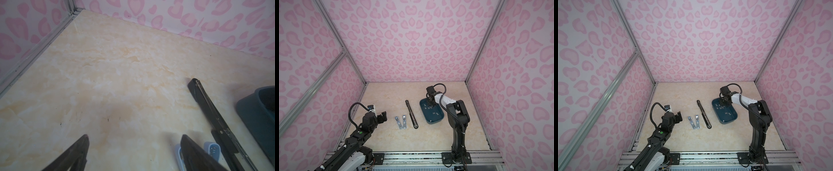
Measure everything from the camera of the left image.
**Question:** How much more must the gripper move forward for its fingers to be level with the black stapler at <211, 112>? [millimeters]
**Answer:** 127 millimeters

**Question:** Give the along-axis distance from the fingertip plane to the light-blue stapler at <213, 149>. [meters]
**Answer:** 0.056 meters

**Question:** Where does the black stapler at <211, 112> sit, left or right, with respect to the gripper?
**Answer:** Right

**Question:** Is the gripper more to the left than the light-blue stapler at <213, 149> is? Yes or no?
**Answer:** Yes

